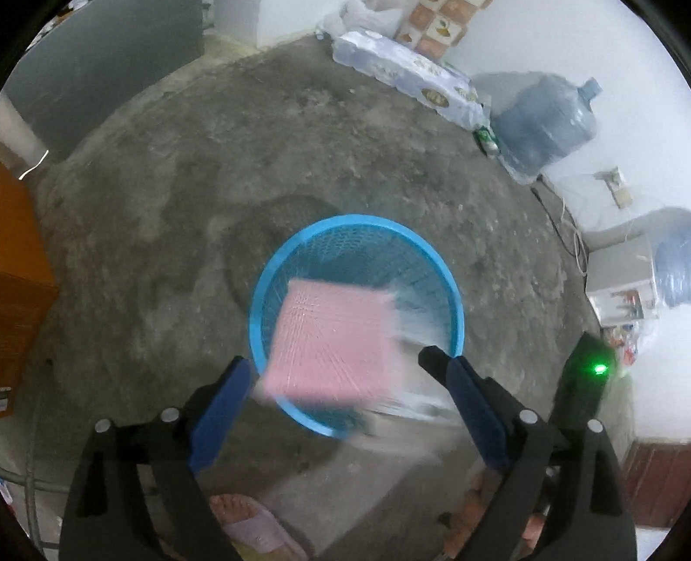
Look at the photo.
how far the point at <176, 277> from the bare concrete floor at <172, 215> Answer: roughly 10.3 cm
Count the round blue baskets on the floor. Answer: There is one round blue basket.
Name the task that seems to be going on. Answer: Moving a pink item into or out of a basket
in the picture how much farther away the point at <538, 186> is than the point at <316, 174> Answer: The gap is 29.8 cm.
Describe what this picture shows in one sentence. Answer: A gripper with two dark jaws is above a round blue plastic basket on a grey concrete floor, with a blurry pink item over the basket and household things along the wall.
